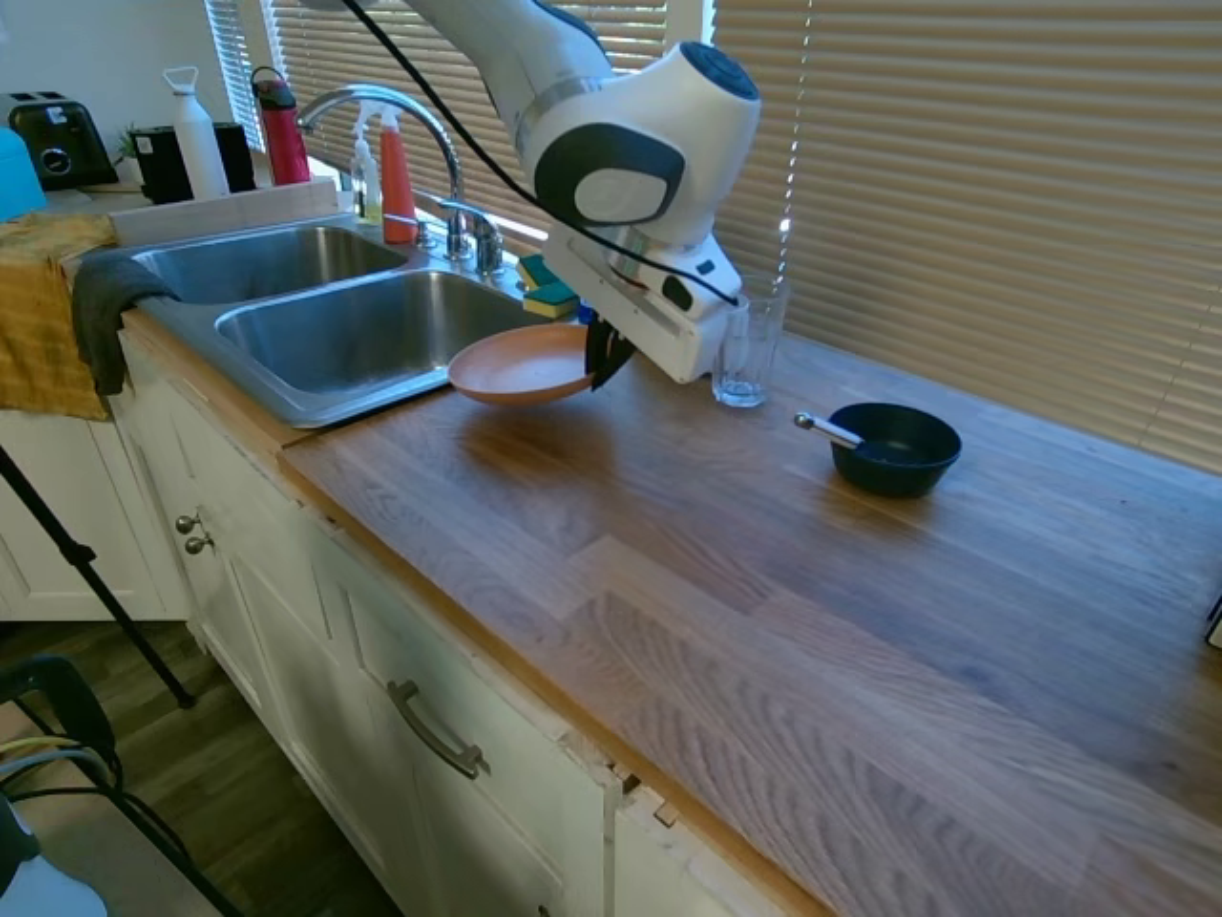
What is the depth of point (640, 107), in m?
0.511
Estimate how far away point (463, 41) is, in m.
0.535
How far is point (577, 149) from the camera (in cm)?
50.3
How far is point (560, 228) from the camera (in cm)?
69.7
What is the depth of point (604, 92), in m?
0.513
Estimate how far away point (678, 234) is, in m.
0.598
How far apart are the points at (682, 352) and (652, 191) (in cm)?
16.6
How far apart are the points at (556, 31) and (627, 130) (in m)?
0.113
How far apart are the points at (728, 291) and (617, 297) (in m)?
0.109
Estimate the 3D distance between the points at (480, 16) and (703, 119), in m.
0.170
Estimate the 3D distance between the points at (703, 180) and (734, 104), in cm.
5.6
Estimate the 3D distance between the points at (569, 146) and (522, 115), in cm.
6.2
